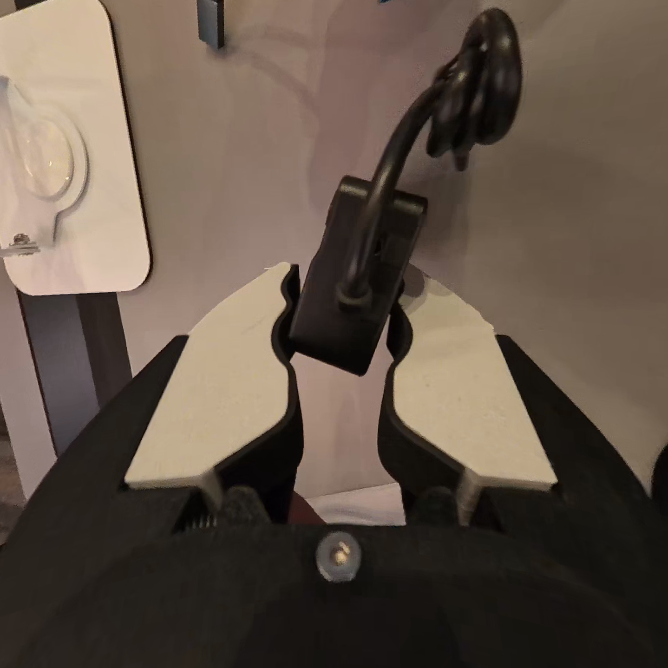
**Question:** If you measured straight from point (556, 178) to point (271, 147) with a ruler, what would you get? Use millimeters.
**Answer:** 184 millimeters

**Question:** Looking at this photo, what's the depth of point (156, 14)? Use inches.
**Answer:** 10 inches

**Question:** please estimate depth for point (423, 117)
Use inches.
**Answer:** 3 inches

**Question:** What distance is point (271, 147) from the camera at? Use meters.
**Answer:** 0.25 meters

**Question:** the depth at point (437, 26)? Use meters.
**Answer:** 0.20 meters

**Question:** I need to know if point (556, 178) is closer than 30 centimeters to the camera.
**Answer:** yes

